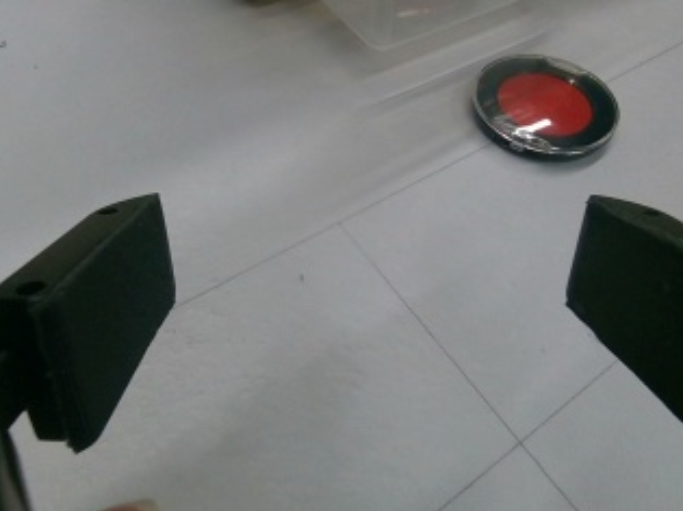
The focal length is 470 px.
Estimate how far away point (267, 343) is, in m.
0.148
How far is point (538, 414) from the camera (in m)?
0.139
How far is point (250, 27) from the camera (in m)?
0.239
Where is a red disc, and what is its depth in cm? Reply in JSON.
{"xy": [545, 105], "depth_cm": 20.3}
